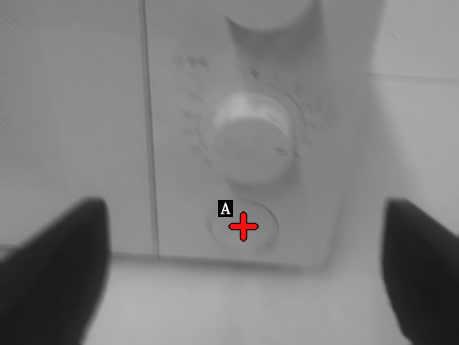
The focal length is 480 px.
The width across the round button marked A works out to 1.4 inches.
